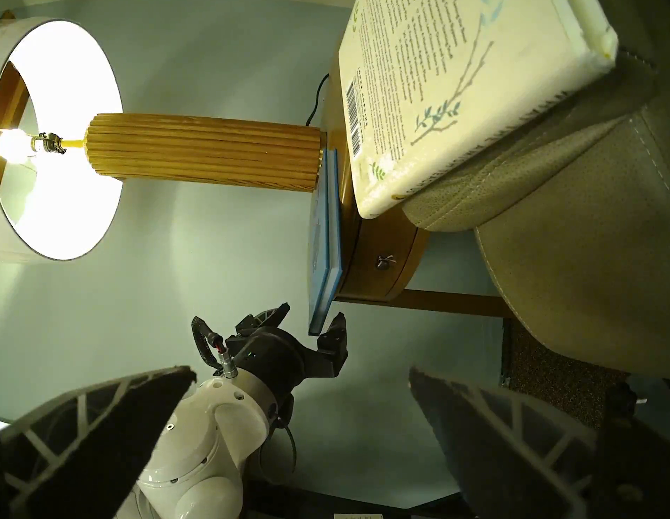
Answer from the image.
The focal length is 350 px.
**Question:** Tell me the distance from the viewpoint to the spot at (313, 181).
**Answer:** Roughly 24.3in

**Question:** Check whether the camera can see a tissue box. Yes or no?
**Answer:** No

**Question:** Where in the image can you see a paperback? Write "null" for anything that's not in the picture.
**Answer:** (434, 60)

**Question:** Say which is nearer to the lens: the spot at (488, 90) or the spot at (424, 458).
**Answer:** The spot at (488, 90)

